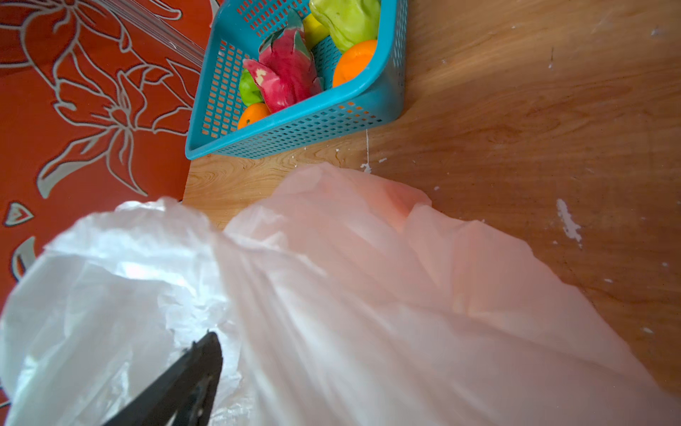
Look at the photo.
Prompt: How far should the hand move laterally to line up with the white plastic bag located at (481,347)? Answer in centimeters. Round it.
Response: 8 cm to the right

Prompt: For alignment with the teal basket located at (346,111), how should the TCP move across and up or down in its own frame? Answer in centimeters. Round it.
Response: 2 cm to the right, 6 cm up

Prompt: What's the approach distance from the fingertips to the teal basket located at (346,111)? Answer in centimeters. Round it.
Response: 18 cm

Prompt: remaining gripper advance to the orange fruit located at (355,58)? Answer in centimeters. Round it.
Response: 22 cm

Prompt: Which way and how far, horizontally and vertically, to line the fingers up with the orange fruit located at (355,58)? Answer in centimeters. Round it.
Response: 3 cm to the right, 10 cm up

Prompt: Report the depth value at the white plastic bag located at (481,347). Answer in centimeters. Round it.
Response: 12 cm

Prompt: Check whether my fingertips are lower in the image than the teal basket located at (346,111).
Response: yes

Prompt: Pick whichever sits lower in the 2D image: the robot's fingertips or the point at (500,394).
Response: the point at (500,394)

